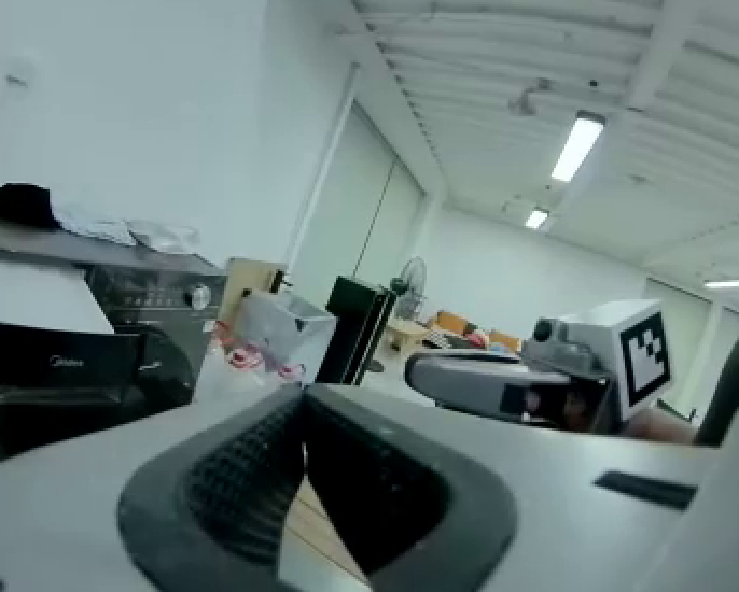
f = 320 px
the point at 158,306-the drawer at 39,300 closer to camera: the drawer at 39,300
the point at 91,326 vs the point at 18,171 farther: the point at 18,171
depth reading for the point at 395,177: 3.997 meters
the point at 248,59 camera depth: 1.337 meters
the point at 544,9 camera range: 1.354 meters
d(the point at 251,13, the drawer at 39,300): 1.731 meters
